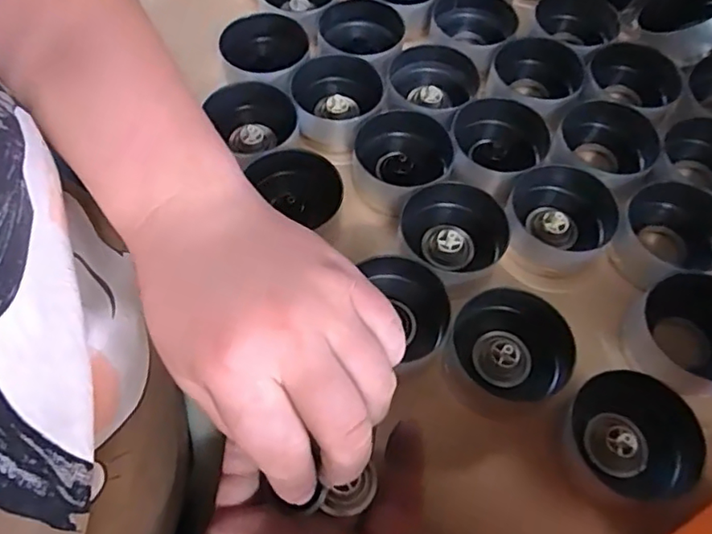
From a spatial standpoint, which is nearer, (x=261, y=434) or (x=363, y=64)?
(x=261, y=434)

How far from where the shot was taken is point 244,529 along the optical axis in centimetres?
24.7

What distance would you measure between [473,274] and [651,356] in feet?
0.337

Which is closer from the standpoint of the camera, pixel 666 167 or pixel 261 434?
pixel 261 434

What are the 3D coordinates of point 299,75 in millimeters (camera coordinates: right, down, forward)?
(-41, -137, 400)

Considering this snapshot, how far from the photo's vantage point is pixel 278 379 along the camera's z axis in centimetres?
20.0

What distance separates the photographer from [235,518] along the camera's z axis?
25.0 centimetres

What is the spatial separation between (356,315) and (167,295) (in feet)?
0.241

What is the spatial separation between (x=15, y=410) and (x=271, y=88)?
0.260 metres

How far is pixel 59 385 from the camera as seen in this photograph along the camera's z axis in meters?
0.210

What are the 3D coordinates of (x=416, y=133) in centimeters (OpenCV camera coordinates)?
(4.0, -9.0, 37.7)

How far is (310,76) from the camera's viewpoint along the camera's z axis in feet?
1.315

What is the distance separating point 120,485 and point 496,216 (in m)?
0.254

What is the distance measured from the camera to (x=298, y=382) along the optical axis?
0.202m

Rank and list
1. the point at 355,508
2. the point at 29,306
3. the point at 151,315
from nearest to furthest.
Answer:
1. the point at 29,306
2. the point at 151,315
3. the point at 355,508

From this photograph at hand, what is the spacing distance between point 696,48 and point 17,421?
47.6 centimetres

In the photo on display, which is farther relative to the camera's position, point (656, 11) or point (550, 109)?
point (656, 11)

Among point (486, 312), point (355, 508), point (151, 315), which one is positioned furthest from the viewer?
point (486, 312)

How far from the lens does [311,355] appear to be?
0.668 feet

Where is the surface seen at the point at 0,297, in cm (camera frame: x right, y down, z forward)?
(-11.9, 1.0, 18.4)

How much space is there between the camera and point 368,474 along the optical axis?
0.266 metres

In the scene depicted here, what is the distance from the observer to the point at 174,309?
20.8 centimetres

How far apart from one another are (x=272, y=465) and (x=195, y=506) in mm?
113
